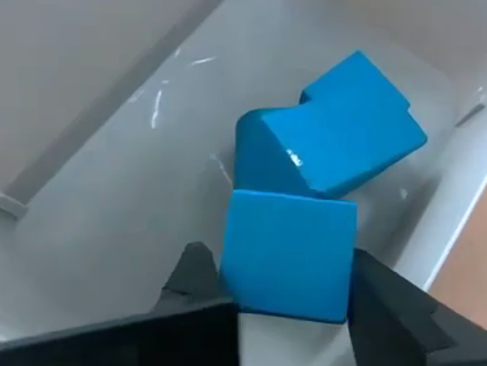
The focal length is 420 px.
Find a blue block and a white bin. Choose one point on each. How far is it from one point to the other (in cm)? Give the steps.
Blue block: at (289, 232), depth ≈ 9.3 cm
White bin: at (71, 76), depth ≈ 14.5 cm
Gap across the image ≈ 9.1 cm
Depth gap = 14.5 - 9.3 = 5.2 cm
Total distance = √(gap across the image² + depth gap²) = √(9.1² + 5.2²) = 10.5 cm
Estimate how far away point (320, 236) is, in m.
0.093
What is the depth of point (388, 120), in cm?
14.4
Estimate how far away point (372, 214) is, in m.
0.173
